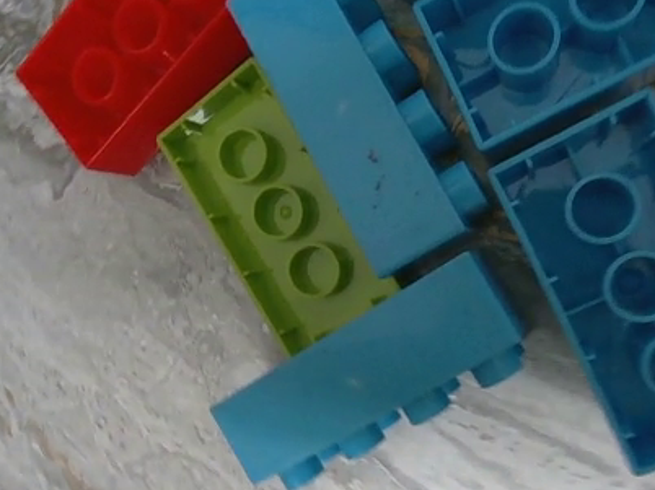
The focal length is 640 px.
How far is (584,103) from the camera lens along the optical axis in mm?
117

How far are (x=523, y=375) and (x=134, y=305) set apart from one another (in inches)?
4.10

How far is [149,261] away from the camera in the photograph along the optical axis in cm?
17.4

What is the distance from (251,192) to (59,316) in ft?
0.244

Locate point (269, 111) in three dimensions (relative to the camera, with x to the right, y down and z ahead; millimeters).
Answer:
(-13, -31, 150)

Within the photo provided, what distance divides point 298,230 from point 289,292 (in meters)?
0.015

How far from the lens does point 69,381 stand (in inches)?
7.21

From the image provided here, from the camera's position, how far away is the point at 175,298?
0.562ft

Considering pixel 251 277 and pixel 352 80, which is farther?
pixel 251 277

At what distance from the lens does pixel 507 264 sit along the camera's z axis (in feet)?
0.469

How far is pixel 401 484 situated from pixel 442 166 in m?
0.077

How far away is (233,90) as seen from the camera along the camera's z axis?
0.151 m

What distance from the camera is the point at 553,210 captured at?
125mm

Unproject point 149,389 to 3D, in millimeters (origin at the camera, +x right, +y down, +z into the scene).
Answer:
(-49, 40, 174)

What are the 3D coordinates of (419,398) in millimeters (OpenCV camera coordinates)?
(18, 29, 119)

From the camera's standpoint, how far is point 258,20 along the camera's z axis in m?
0.128

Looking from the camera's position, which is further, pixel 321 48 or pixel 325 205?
pixel 325 205

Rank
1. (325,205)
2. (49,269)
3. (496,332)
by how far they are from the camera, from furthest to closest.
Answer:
1. (49,269)
2. (325,205)
3. (496,332)

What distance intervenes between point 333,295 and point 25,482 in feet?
0.392

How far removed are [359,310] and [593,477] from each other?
0.213 feet

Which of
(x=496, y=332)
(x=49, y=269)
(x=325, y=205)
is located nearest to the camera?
(x=496, y=332)

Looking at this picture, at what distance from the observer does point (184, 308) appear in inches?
6.70

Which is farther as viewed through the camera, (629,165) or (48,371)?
(48,371)
